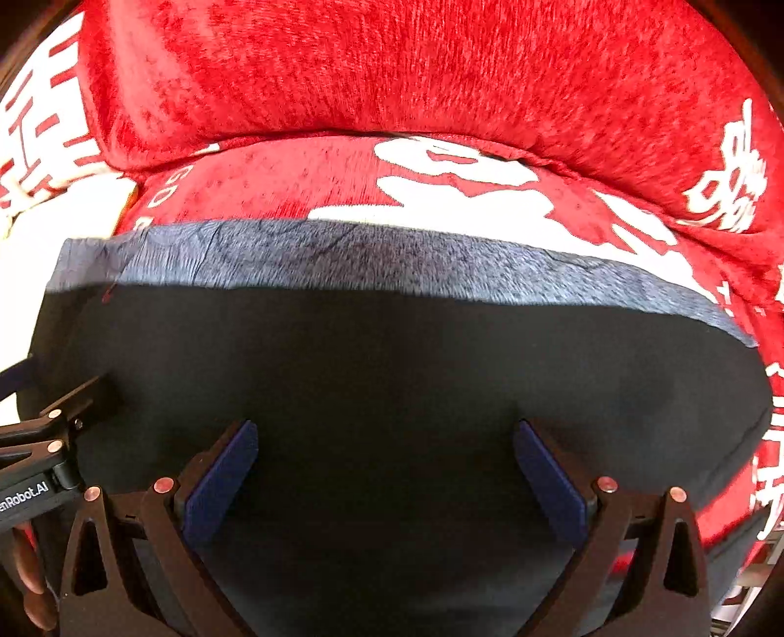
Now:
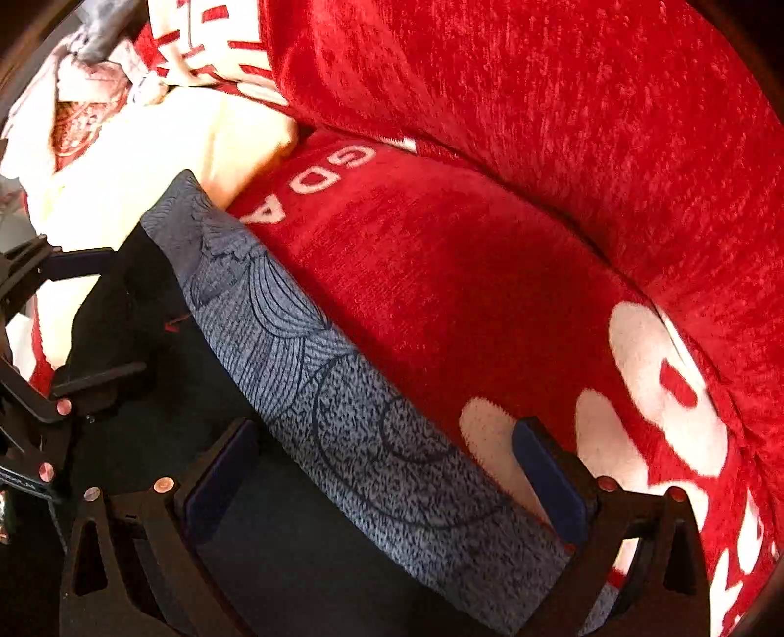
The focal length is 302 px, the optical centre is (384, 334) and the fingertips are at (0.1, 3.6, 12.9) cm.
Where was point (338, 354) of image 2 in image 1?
[221, 223]
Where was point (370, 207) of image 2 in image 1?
[205, 181]
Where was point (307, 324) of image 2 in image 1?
[197, 226]
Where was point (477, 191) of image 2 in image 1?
[265, 145]
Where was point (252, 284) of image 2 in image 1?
[153, 238]
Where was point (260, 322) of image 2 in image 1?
[167, 245]
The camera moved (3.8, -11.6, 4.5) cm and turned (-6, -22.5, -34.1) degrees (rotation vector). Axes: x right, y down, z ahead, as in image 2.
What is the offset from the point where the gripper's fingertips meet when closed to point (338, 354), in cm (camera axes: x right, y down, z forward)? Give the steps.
Same point in image 1: (221, 223)
Lens distortion: too large to triangulate
Estimated depth ~ 11.4 cm
Right of the camera = (x - centre x) * depth / focal length = (338 - 384) * 11.4 / 302 = -1.7 cm
Down from the camera = (y - centre y) * depth / focal length = (354 - 334) * 11.4 / 302 = 0.8 cm
From the fingertips = (right, down, depth) - fingertips = (-1.7, 0.8, 11.4) - (0.1, 3.6, 12.9) = (-1.8, -2.8, -1.5) cm
Between the fingers? no
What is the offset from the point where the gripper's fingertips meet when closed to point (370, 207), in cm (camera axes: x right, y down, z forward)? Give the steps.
Same point in image 1: (205, 181)
Lens distortion: too large to triangulate
Estimated depth ~ 16.0 cm
Right of the camera ~ -0.8 cm
Down from the camera ~ -7.2 cm
From the fingertips = (right, down, depth) - fingertips = (-0.8, -7.2, 16.0) - (0.1, 3.6, 12.9) = (-0.9, -10.8, 3.1) cm
Between the fingers? no
